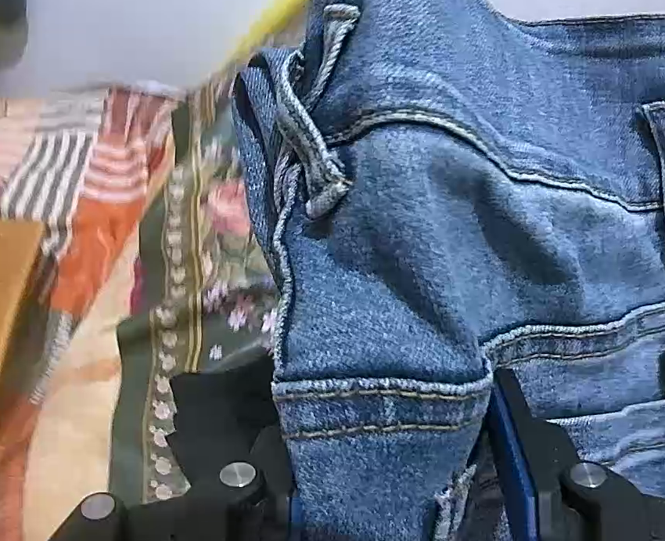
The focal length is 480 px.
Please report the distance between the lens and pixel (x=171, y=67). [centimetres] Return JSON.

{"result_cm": 117.3}

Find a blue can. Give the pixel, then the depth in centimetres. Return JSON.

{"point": null, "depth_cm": null}

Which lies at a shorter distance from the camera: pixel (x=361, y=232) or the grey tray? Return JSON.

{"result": null}

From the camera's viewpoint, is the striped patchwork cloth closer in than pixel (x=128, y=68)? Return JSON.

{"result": true}

